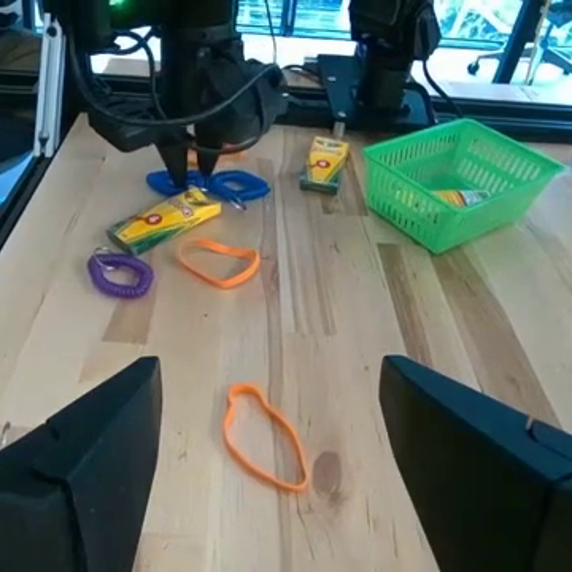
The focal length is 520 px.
Before I do anything, I need to know how wide the green basket is.
16.6 cm

Judging by the image, how wide do you think the purple coil at <104, 261> is?
4.7 cm

What's the camera depth reading for the purple coil at <104, 261>?
40.7 cm

